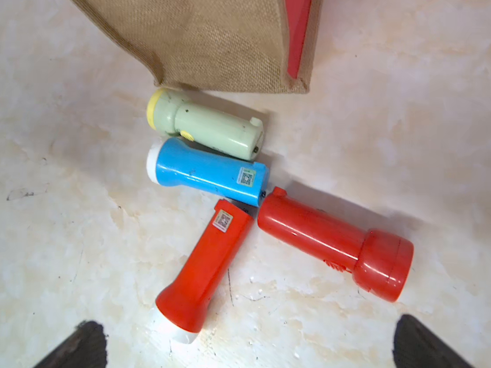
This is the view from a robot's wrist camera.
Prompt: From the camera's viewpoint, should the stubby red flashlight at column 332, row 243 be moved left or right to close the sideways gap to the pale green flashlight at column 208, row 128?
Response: left

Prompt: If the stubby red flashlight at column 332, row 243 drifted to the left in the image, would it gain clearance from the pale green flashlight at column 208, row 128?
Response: no

